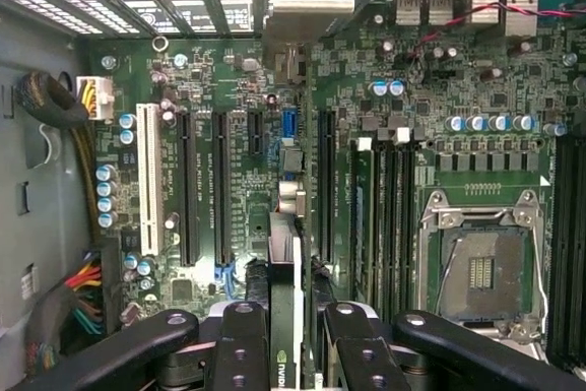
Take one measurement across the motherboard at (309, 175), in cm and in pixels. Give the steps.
Actual size ~ 27.2 cm
Edges: (96, 173), (554, 178)
Size in the image = sqrt((554 - 96)**2 + (178 - 173)**2) = 458 px
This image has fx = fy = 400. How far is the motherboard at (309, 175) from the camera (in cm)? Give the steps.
Depth = focal length * actual size / size in the image = 400 * 27.2 / 458 = 23.8 cm
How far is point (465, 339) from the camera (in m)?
0.09
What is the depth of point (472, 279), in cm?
24.2
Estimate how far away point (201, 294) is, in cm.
24.1
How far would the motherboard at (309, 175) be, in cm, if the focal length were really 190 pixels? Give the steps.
Depth = focal length * actual size / size in the image = 190 * 27.2 / 458 = 11.3 cm
